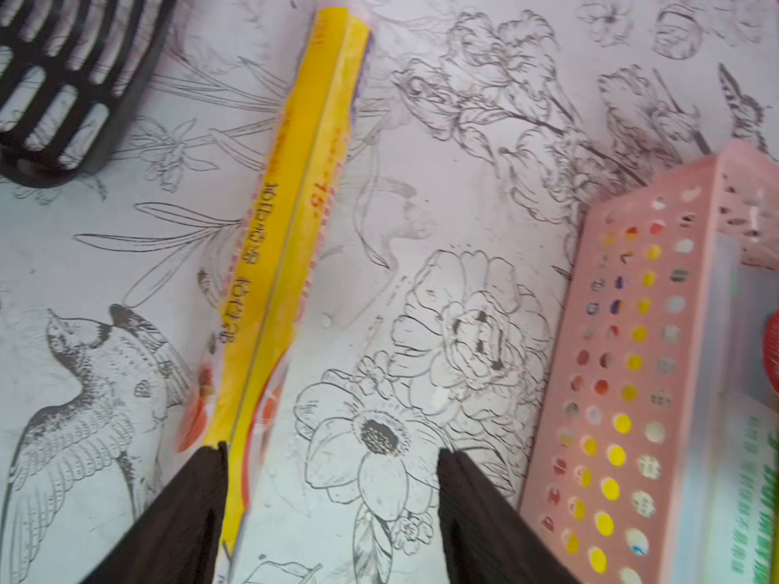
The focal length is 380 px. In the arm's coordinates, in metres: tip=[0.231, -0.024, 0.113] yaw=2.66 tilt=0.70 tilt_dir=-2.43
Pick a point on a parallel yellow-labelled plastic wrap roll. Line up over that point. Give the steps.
Parallel yellow-labelled plastic wrap roll: at (241, 373)
Going straight down, the gripper lands at: (284, 407)
Offset right in the image ≈ -0.020 m
Offset up in the image ≈ 0.016 m
Image right, in the arm's axes = (cos(yaw), sin(yaw)) = (cos(2.66), sin(2.66)) = (-0.886, 0.463)
Image up, in the arm's axes = (-sin(yaw), cos(yaw)) = (-0.463, -0.886)
Move = offset right × image right + offset up × image up = -0.020 × (-0.886, 0.463) + 0.016 × (-0.463, -0.886) = (0.010, -0.023) m
New position = tip + move = (0.231, -0.024) + (0.010, -0.023) = (0.241, -0.047) m
Length of the move = √(0.010² + (-0.023)²) = 0.025 m
Lined up to begin with (within 0.02 m)? 0.025 ≥ 0.02, so no
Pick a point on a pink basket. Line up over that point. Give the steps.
Pink basket: at (627, 347)
Going straight down, the gripper lands at: (284, 407)
Offset right in the image ≈ 0.177 m
Offset up in the image ≈ 0.022 m
Image right, in the arm's axes = (cos(yaw), sin(yaw)) = (cos(2.66), sin(2.66)) = (-0.886, 0.463)
Image up, in the arm's axes = (-sin(yaw), cos(yaw)) = (-0.463, -0.886)
Move = offset right × image right + offset up × image up = 0.177 × (-0.886, 0.463) + 0.022 × (-0.463, -0.886) = (-0.167, 0.062) m
New position = tip + move = (0.231, -0.024) + (-0.167, 0.062) = (0.064, 0.038) m
Length of the move = √((-0.167)² + 0.062²) = 0.178 m
Lined up to begin with (within 0.02 m)? 0.178 ≥ 0.02, so no
